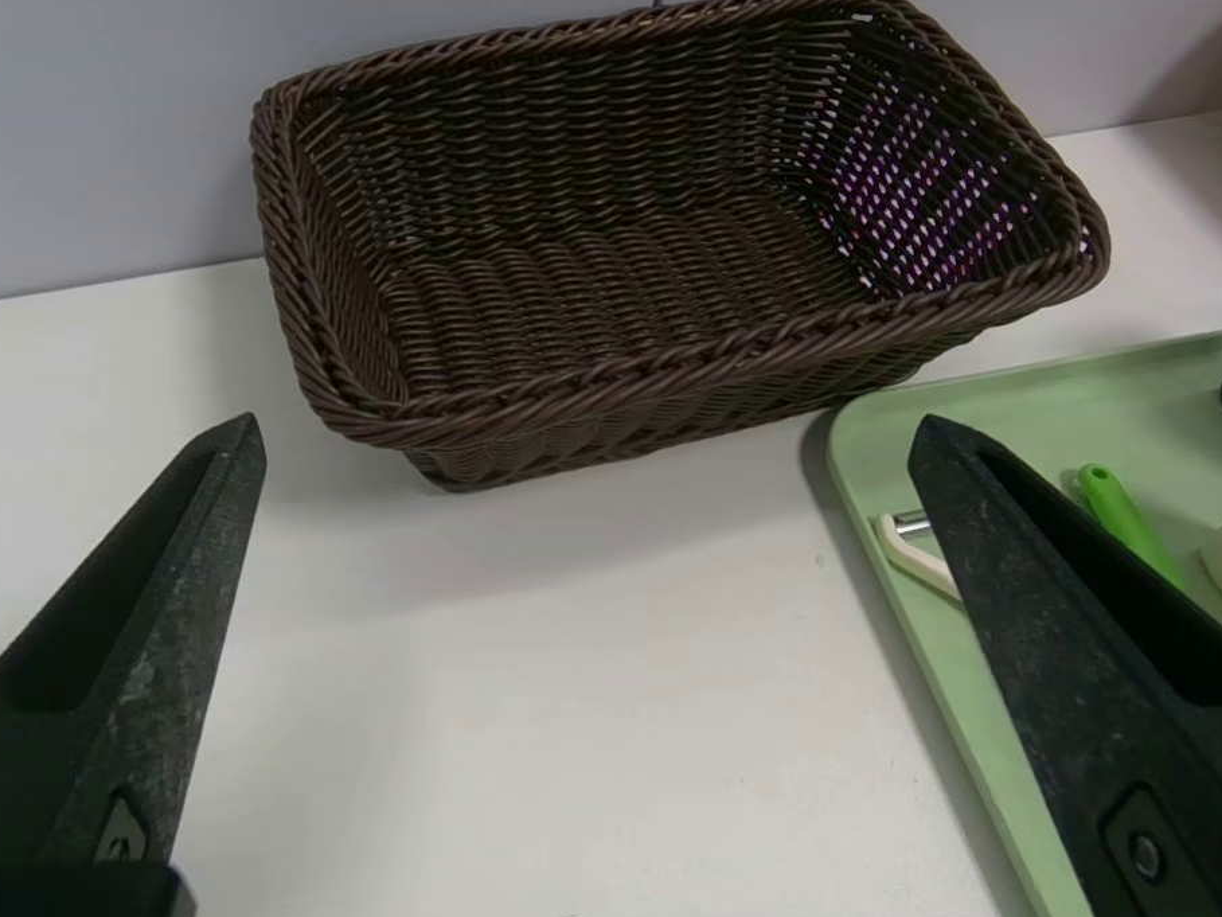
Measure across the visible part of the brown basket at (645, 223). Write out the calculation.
True span ~ 29.8 cm
Edges: (278, 302), (1043, 142)
Apparent span = sqrt((1043 - 278)**2 + (302 - 142)**2) = 782 px
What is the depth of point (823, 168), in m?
0.439
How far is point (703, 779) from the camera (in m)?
0.305
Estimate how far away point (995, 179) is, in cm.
34.7
